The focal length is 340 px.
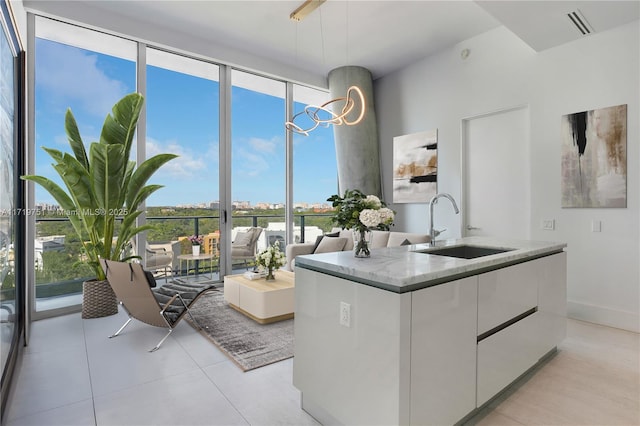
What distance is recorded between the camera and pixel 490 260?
1.91 m

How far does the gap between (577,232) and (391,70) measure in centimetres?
361

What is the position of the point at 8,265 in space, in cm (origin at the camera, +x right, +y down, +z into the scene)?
(-223, 38, 245)

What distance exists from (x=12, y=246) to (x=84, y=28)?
2.78 metres

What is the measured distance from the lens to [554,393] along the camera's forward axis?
218 centimetres

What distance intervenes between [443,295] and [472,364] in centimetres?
49

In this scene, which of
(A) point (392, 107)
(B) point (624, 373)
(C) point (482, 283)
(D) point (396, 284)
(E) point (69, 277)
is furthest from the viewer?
(A) point (392, 107)

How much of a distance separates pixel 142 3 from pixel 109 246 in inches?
108

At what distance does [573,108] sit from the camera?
368 cm

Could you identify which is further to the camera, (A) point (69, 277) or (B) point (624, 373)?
(A) point (69, 277)

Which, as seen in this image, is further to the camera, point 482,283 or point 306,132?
point 306,132

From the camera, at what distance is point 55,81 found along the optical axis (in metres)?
3.86

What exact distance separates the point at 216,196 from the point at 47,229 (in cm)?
200

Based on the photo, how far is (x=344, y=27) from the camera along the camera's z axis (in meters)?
4.37

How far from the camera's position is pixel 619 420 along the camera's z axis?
191 cm

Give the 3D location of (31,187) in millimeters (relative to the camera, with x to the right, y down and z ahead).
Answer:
(-3032, -268, 3604)

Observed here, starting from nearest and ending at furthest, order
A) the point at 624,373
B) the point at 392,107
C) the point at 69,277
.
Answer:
the point at 624,373 < the point at 69,277 < the point at 392,107

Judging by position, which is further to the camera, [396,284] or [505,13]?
[505,13]

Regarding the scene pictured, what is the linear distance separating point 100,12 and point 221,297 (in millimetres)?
3670

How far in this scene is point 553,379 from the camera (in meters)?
2.35

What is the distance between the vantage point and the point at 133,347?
9.36 ft

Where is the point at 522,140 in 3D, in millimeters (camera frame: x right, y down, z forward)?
(2469, -884, 4180)

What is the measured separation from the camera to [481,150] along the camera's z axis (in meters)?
4.61
